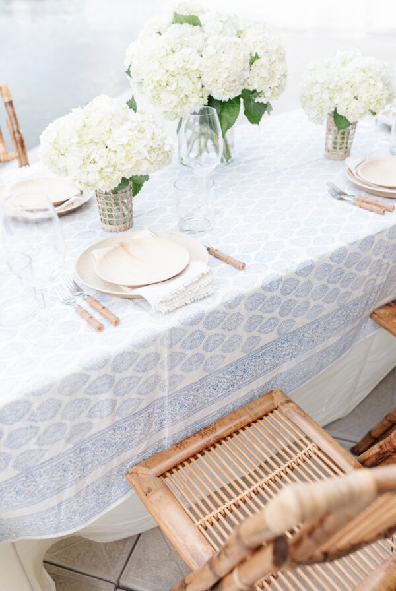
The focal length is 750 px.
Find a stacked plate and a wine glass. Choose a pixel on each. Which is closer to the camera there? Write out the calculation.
Stacked plate: at (136, 260), depth ≈ 152.4 cm
Wine glass: at (201, 141), depth ≈ 169.7 cm
Depths: 152.4 < 169.7
Answer: stacked plate
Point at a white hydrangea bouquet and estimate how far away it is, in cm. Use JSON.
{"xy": [107, 153], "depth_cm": 152.0}
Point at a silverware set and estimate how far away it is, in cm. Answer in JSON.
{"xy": [76, 292], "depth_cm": 146.9}
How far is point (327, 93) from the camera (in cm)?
188.4
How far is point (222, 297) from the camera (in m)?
1.471
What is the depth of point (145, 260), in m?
1.527
